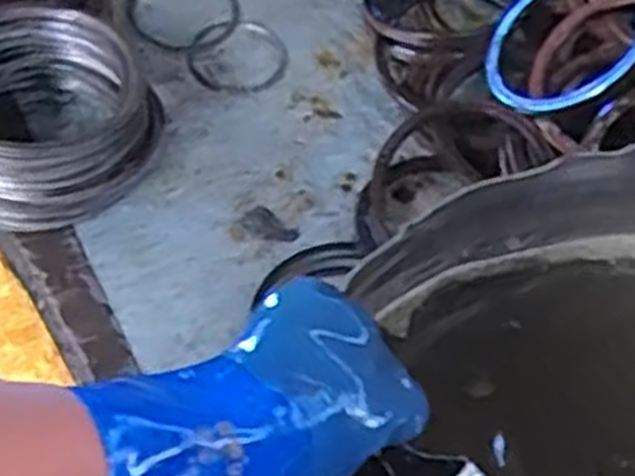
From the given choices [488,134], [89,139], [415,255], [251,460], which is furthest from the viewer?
[488,134]

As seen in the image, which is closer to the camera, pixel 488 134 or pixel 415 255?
pixel 415 255

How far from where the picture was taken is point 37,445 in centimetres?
38.1

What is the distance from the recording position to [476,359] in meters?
0.687

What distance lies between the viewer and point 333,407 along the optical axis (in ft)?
1.574

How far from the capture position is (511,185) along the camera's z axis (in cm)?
62.6

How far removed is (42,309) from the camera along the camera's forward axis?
99.3 cm

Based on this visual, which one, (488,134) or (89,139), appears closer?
(89,139)

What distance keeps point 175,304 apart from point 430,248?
41.3 centimetres

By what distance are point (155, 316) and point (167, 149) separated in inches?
8.25

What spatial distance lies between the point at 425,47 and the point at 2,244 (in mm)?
556

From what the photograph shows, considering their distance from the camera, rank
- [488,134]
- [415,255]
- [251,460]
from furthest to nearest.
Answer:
[488,134], [415,255], [251,460]

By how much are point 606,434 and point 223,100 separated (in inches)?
26.70

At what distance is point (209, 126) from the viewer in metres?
1.140

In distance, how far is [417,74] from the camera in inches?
46.21

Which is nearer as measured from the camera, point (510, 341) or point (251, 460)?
point (251, 460)

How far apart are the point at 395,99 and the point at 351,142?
83 millimetres

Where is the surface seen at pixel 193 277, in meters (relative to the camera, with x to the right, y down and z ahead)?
(-0.133, 0.042, 1.009)

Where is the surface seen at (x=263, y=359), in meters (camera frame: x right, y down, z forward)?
(-0.029, 0.063, 0.496)

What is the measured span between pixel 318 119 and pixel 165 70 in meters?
0.208

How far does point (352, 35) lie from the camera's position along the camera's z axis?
4.109 ft

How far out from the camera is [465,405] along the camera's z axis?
66.7 centimetres

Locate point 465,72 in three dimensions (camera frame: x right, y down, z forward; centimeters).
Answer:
(17.2, -19.4, 113.6)
